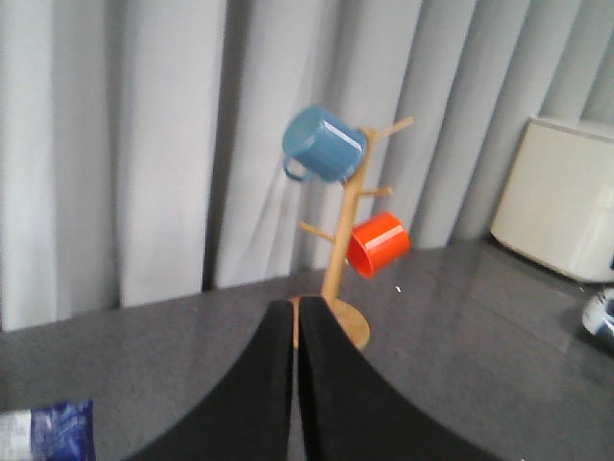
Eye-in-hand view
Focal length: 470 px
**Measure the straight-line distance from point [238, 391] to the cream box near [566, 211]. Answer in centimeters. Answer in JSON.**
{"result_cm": 96.1}

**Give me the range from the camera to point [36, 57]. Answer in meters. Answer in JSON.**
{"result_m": 0.435}

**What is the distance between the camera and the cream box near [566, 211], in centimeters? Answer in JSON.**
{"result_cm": 89.5}

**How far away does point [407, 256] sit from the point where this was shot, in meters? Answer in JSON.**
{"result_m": 0.870}

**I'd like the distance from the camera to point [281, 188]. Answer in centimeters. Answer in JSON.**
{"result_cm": 66.9}

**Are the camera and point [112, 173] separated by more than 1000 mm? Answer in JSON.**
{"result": false}

